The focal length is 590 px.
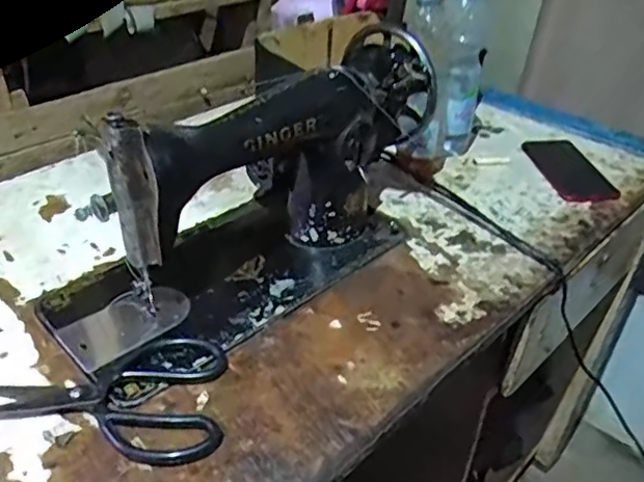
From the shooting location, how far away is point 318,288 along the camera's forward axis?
0.597 metres

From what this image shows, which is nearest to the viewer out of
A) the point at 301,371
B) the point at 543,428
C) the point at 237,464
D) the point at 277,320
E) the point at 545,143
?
the point at 237,464

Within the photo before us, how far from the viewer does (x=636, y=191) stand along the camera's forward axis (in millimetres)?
754

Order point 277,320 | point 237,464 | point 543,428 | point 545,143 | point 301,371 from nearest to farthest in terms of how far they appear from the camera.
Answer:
point 237,464
point 301,371
point 277,320
point 545,143
point 543,428

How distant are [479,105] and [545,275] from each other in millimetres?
426

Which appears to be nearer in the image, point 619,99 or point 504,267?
point 504,267

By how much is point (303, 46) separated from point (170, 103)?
27.3 cm

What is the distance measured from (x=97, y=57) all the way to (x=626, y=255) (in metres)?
0.906

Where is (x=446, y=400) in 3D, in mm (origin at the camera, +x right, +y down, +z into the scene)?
(175, 225, 827)

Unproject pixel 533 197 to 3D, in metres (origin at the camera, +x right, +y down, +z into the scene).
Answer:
(0.268, -0.055, 0.744)

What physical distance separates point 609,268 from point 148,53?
0.828 m

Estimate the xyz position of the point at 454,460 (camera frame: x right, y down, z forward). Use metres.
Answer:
(0.201, 0.334, 0.892)

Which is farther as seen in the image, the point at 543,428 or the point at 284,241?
the point at 543,428

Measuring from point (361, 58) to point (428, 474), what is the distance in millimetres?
656

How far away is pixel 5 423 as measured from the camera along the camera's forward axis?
1.489 feet

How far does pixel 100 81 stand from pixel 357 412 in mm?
767

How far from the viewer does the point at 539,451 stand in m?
1.227

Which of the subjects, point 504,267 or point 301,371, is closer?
point 301,371

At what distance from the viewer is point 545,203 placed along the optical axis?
2.402ft

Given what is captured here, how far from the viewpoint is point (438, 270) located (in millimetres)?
624

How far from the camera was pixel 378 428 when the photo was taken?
1.504ft

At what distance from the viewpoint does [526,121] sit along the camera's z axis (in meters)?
0.891

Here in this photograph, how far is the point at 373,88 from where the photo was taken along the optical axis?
1.998 ft
